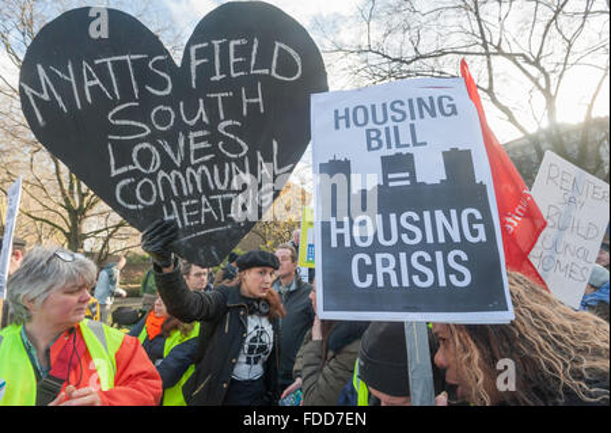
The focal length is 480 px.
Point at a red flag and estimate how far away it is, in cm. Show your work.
Position in the image: (509, 196)
Edges: (463, 60), (539, 283)
Span in pixels = √((539 − 463)² + (283 − 60)²) = 236 px
True span ≈ 88.2 cm
Distance = focal length × true span ÷ span in pixels = 480 × 88.2 ÷ 236 = 179.4 cm
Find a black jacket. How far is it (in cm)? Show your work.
Position in the image: (215, 337)
Edges: (177, 264), (260, 403)
Span in pixels = √((260 − 177)² + (403 − 264)²) = 162 px
True span ≈ 65.3 cm
Distance = focal length × true span ÷ span in pixels = 480 × 65.3 ÷ 162 = 193.5 cm
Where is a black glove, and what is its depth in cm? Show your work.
Position in the image: (160, 242)
Edges: (158, 265), (162, 220)
Span in pixels = √((162 − 158)² + (265 − 220)²) = 45 px
True span ≈ 14.4 cm
Distance = focal length × true span ÷ span in pixels = 480 × 14.4 ÷ 45 = 153.6 cm
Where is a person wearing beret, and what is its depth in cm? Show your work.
Position in the image: (224, 325)
Edges: (170, 220), (262, 405)
Span in pixels = √((262 − 170)² + (405 − 220)²) = 207 px
True span ≈ 84.2 cm
Distance = focal length × true span ÷ span in pixels = 480 × 84.2 ÷ 207 = 195.2 cm
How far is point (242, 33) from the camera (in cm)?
160.7
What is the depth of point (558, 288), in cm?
206.6
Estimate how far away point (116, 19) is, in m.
1.617
